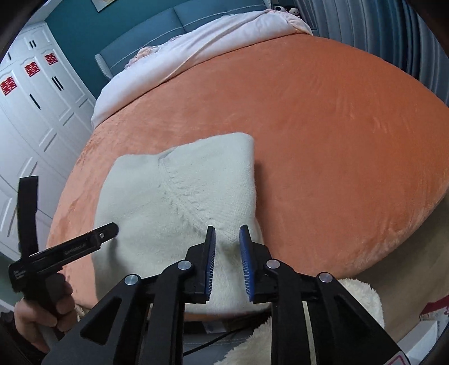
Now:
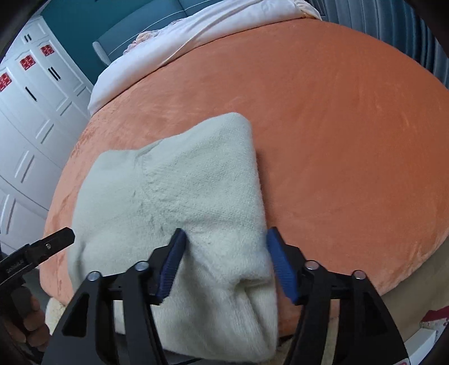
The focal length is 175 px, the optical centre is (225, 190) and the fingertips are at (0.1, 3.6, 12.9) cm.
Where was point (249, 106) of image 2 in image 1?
[244, 121]
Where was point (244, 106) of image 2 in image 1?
[239, 121]
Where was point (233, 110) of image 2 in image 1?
[231, 125]
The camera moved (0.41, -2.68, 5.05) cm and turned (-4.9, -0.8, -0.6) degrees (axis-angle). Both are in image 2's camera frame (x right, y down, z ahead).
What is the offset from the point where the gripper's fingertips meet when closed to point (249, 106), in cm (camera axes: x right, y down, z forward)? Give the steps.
Match in image 1: (244, 121)
Lens distortion: small
Corrected for the turn = (244, 121) rotated by (4.9, 0.8, 0.6) degrees = (248, 103)
Disparity in y = 103 - 106 = -3 px, too small to triangulate
Depth ≈ 27.1 cm
Right of the camera ≈ 4.1 cm
Down from the camera ≈ -14.2 cm
From the fingertips = (right, down, depth) - fingertips = (4.1, -14.2, 27.1) - (0.1, 3.6, 12.9) = (4.0, -17.8, 14.2) cm
If I closed now, would that point be between the fingertips? no
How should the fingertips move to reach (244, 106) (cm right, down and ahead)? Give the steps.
Match in image 1: (239, 121)
Lens distortion: small
Corrected for the turn = (239, 121) rotated by (4.9, 0.8, 0.6) degrees = (243, 103)
Disparity in y = 103 - 106 = -3 px, too small to triangulate
Depth ≈ 27.6 cm
Right of the camera ≈ 3.2 cm
Down from the camera ≈ -14.5 cm
From the fingertips = (right, down, depth) - fingertips = (3.2, -14.5, 27.6) - (0.1, 3.6, 12.9) = (3.1, -18.1, 14.7) cm
If I closed now, would that point be between the fingertips? no
